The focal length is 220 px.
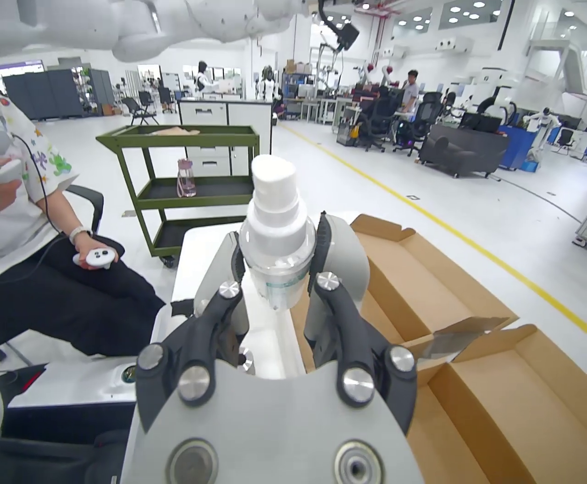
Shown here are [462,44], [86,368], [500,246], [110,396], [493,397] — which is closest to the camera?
[493,397]

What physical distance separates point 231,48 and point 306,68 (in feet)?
6.317

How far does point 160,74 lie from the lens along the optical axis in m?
5.067

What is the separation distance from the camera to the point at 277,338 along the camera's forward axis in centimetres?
39.2

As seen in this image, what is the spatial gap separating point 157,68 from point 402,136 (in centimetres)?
577.1

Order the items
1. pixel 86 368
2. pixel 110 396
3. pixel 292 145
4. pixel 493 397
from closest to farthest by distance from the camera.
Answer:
pixel 493 397 < pixel 110 396 < pixel 86 368 < pixel 292 145

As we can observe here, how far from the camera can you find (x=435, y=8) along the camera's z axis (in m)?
4.539

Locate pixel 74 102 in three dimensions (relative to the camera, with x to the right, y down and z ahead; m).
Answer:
(-4.831, -2.928, 4.621)

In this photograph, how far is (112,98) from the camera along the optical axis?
500.5 cm

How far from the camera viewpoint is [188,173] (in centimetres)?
123.3

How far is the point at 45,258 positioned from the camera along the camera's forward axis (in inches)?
21.98

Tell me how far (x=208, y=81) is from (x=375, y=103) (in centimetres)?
410.2

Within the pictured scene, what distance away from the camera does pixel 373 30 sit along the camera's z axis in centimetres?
522.5

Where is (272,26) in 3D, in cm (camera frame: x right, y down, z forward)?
(-3.1, -45.2, 46.1)

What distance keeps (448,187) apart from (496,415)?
9.393 ft

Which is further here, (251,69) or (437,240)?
(251,69)

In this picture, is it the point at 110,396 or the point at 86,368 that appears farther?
the point at 86,368

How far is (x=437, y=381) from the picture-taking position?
301 mm

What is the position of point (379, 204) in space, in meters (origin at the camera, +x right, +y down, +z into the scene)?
(0.890, -0.261, 2.082)

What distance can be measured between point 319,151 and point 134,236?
9.740ft

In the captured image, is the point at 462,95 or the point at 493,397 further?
the point at 462,95

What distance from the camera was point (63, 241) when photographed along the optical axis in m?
0.600

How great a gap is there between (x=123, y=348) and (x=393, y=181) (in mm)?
2810
